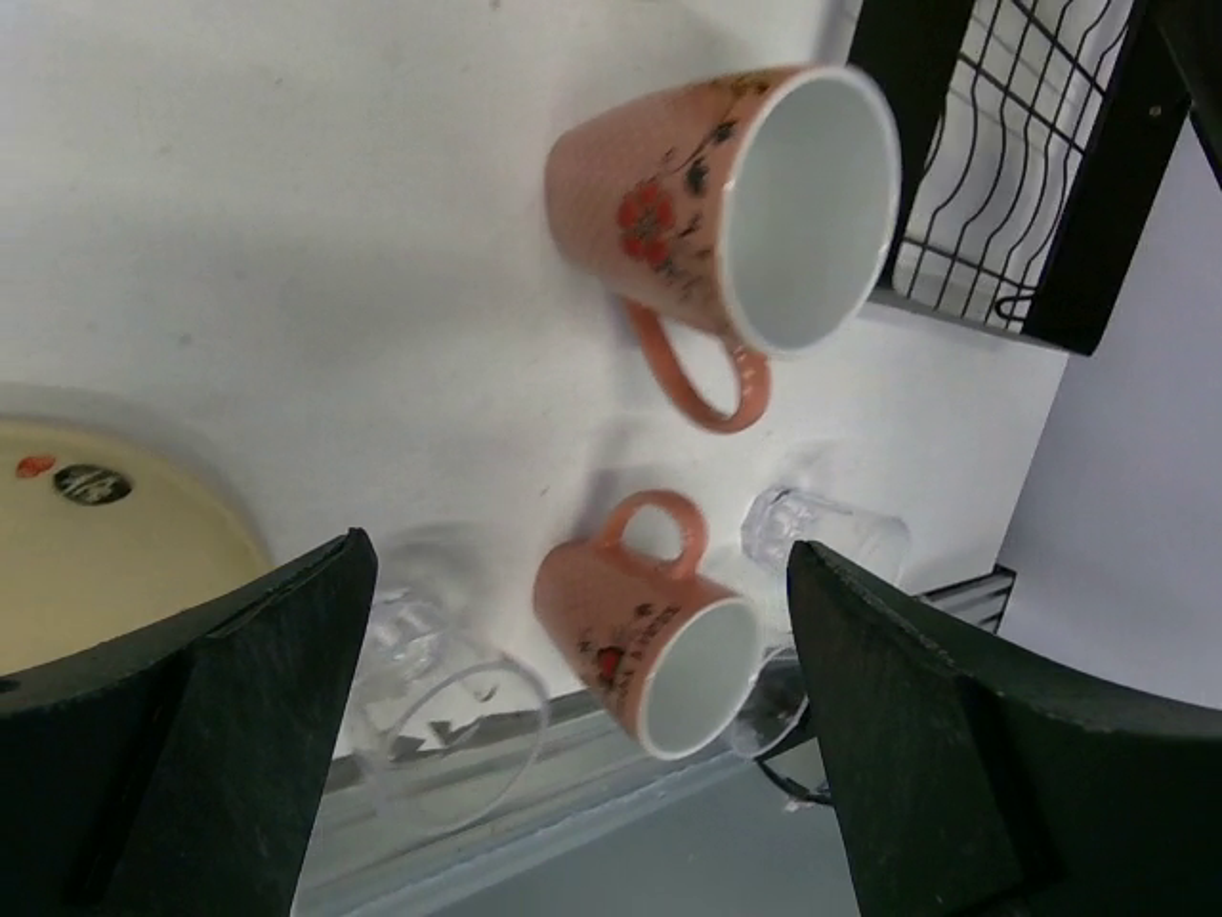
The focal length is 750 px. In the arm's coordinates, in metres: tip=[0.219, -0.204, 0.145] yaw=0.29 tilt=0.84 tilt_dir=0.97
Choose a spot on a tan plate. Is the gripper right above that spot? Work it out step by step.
Tan plate: at (117, 539)
Spot straight below the gripper: (321, 395)
Offset right in the image ≈ -0.065 m
Offset up in the image ≈ -0.030 m
Image right, in the arm's axes = (cos(yaw), sin(yaw)) = (cos(0.29), sin(0.29)) = (0.958, 0.286)
Image up, in the arm's axes = (-sin(yaw), cos(yaw)) = (-0.286, 0.958)
Move = offset right × image right + offset up × image up = -0.065 × (0.958, 0.286) + (-0.030) × (-0.286, 0.958) = (-0.054, -0.047) m
New position = tip + move = (0.219, -0.204) + (-0.054, -0.047) = (0.165, -0.251) m
Distance to move = √((-0.054)² + (-0.047)²) = 0.072 m
Lined up (within 0.02 m)? 0.072 ≥ 0.02, so no
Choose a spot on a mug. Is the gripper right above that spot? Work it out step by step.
Mug: at (728, 201)
Spot straight below the gripper: (321, 395)
Offset right in the image ≈ 0.073 m
Offset up in the image ≈ 0.063 m
Image right, in the arm's axes = (cos(yaw), sin(yaw)) = (cos(0.29), sin(0.29)) = (0.958, 0.286)
Image up, in the arm's axes = (-sin(yaw), cos(yaw)) = (-0.286, 0.958)
Move = offset right × image right + offset up × image up = 0.073 × (0.958, 0.286) + 0.063 × (-0.286, 0.958) = (0.052, 0.081) m
New position = tip + move = (0.219, -0.204) + (0.052, 0.081) = (0.271, -0.123) m
Distance to move = √(0.052² + 0.081²) = 0.096 m
Lined up (within 0.02 m)? 0.096 ≥ 0.02, so no
